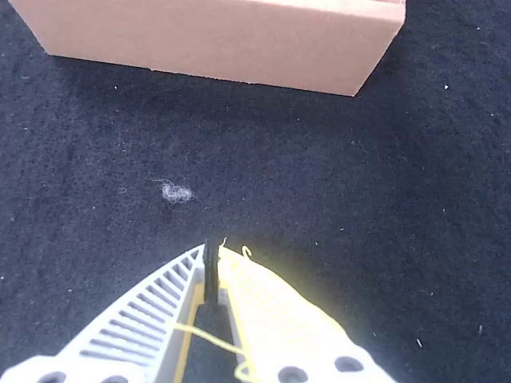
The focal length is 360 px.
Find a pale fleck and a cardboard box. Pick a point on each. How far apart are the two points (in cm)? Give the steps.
Pale fleck: at (177, 192), depth ≈ 17.9 cm
Cardboard box: at (216, 41), depth ≈ 17.1 cm
Gap in the image plane ≈ 7.4 cm
Depth gap = 17.9 - 17.1 = 0.8 cm
Straight-line distance = sqrt(gap in the image plane^2 + depth gap^2) = sqrt(7.4^2 + 0.8^2) = 7.4 cm
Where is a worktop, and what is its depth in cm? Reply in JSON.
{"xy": [399, 200], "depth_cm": 18.1}
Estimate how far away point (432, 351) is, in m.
0.162
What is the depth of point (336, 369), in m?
0.077
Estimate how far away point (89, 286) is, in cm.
16.4
